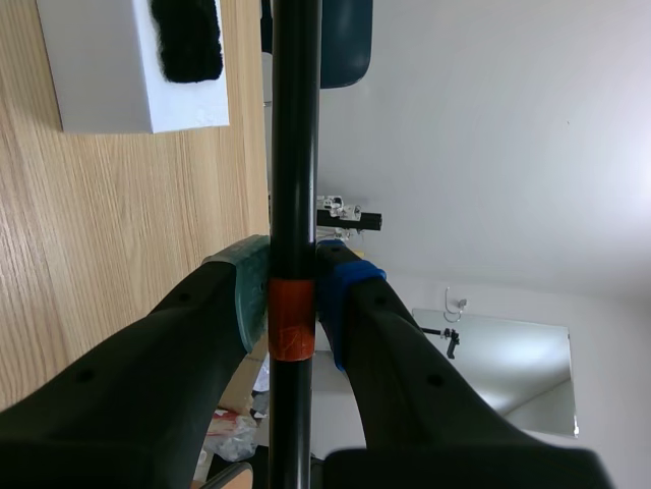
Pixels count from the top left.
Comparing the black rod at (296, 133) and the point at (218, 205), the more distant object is the point at (218, 205).
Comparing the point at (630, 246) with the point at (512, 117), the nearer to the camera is the point at (512, 117).
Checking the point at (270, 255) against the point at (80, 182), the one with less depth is the point at (270, 255).
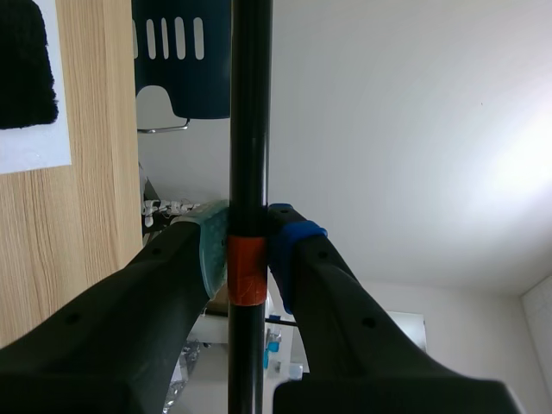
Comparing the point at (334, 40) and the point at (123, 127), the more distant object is the point at (334, 40).
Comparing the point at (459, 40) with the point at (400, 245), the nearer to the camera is the point at (459, 40).
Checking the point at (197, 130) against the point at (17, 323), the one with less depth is the point at (17, 323).
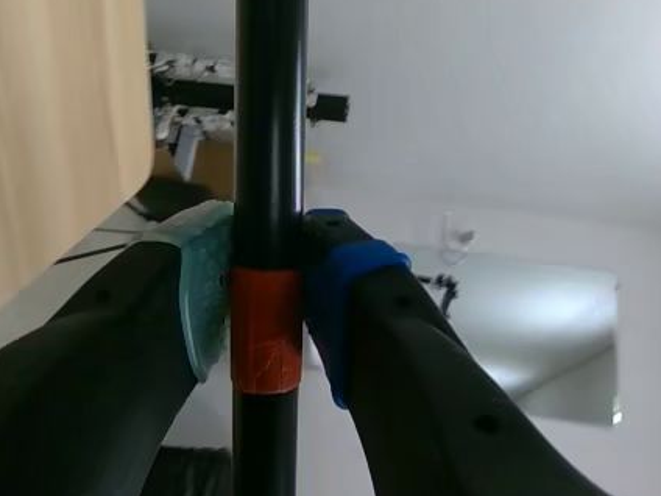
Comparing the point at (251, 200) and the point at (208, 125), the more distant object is the point at (208, 125).
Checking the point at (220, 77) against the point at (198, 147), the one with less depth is the point at (220, 77).
